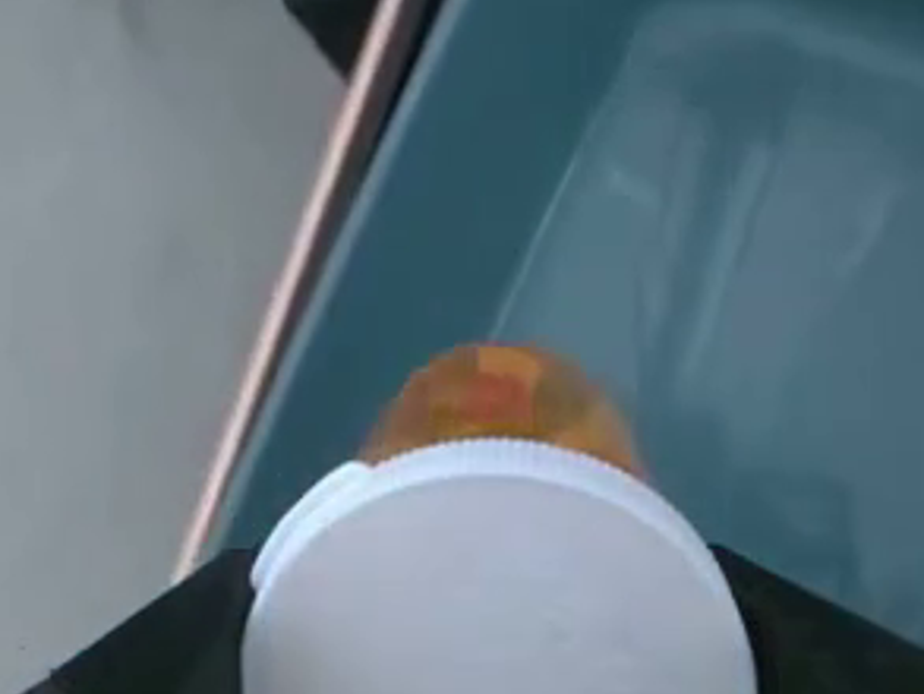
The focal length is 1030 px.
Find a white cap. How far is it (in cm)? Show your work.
Location: (499, 676)
Edges: (244, 681), (752, 681)
Apparent size = 752 − 244 = 508 px
Actual size ≈ 4.3 cm
Depth = focal length × actual size / apparent size = 1030 × 4.3 / 508 = 8.7 cm
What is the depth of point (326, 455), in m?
0.189
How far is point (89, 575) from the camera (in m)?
1.168
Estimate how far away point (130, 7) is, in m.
1.183
